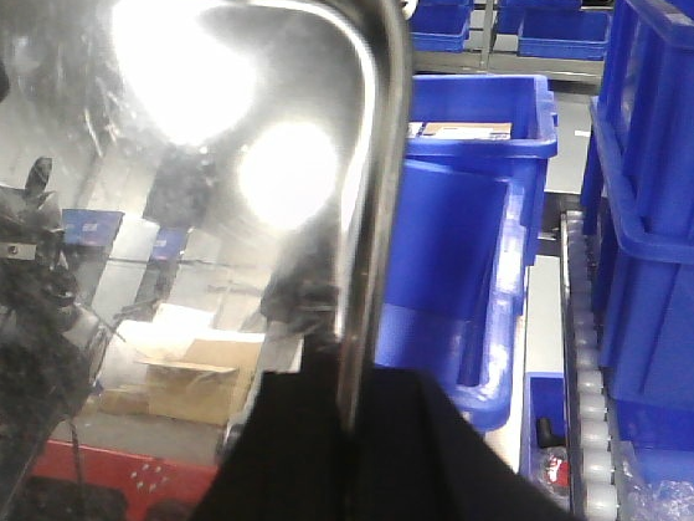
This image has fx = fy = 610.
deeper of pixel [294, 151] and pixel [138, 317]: Pixel [138, 317]
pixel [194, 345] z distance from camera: 18.1 centimeters
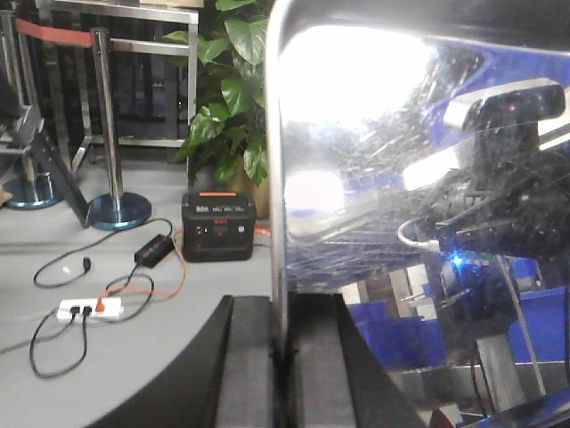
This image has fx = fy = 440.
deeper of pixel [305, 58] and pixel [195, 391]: Pixel [305, 58]
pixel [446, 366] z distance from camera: 17.6 centimeters
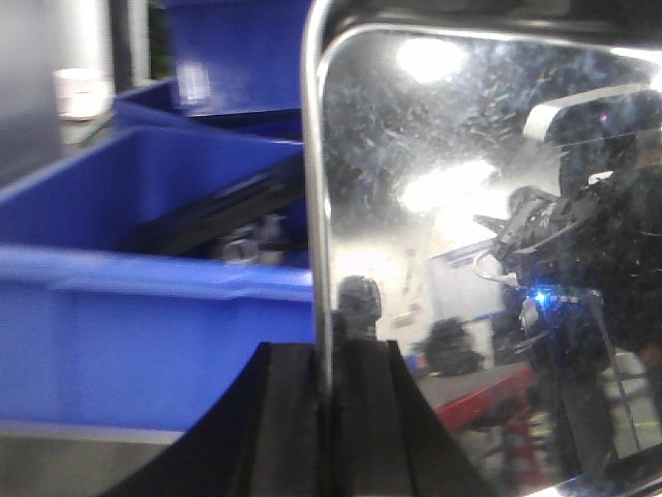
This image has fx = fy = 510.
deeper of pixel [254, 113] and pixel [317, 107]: Pixel [254, 113]
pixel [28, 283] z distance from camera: 36.6 centimeters
